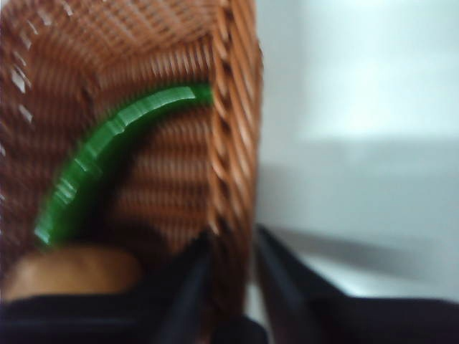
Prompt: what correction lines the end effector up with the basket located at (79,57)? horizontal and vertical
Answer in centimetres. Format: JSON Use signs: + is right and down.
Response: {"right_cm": -10.0, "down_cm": -6.5}

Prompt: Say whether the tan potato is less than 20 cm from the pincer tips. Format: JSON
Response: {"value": true}

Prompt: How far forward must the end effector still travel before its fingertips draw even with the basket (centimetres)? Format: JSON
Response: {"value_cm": 11.6}

